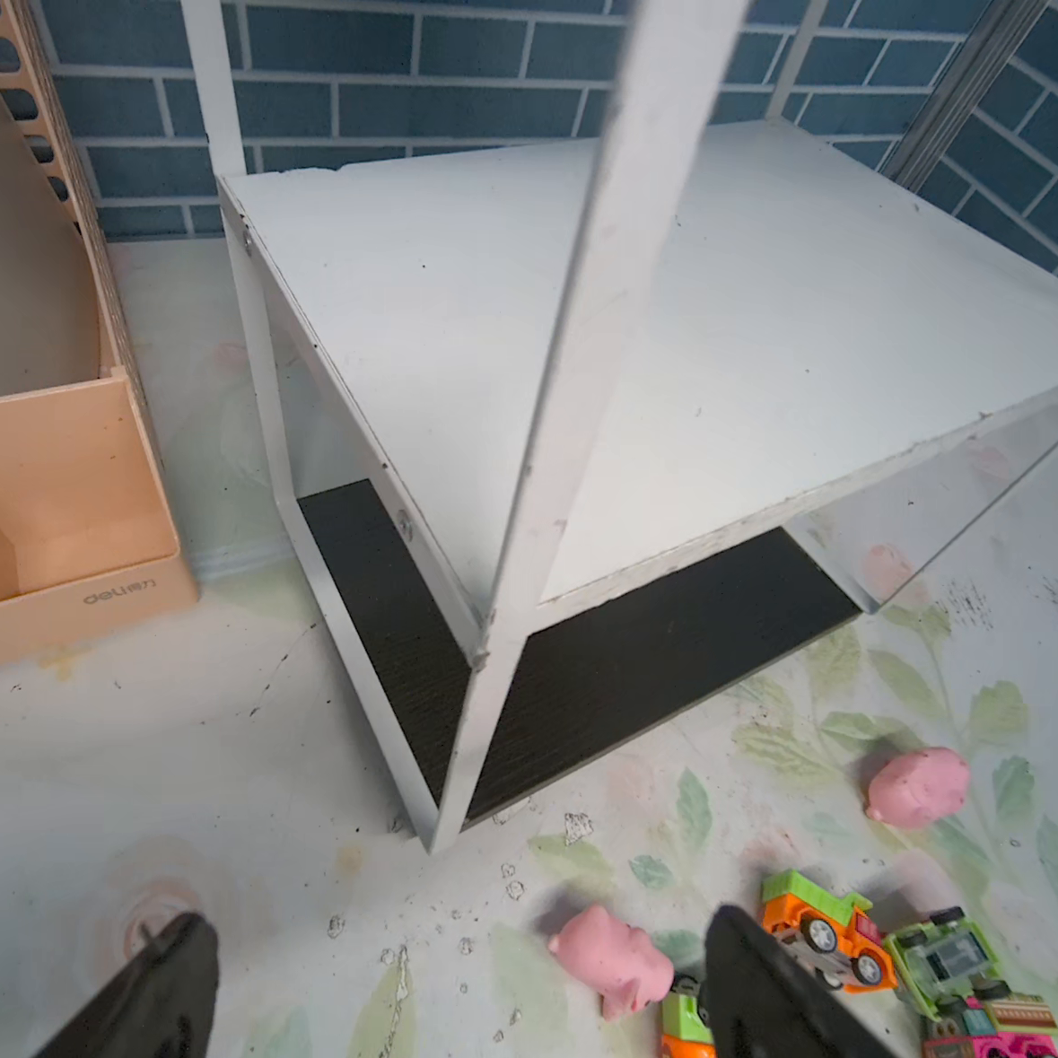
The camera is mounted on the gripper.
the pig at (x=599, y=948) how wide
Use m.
Approximately 0.044 m
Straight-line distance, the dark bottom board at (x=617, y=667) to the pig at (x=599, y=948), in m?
Approximately 0.127 m
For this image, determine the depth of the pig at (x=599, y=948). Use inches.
Approximately 9.7 in
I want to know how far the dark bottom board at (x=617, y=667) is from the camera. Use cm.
Approximately 32.5 cm
